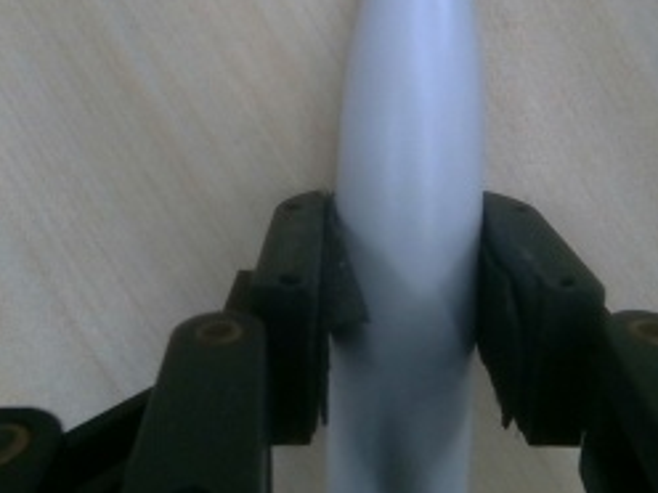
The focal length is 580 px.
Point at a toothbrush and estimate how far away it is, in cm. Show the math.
Pixel: (407, 176)
Edge pixels: (335, 196), (481, 201)
Span in the image = sqrt((481 - 335)^2 + (201 - 196)^2) = 146 px
Real span: about 2.1 cm
Distance from the camera = focal length * real span / span in the image = 580 * 2.1 / 146 = 8.3 cm
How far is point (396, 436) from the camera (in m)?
0.083
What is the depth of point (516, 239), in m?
0.082
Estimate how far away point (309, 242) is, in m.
0.080
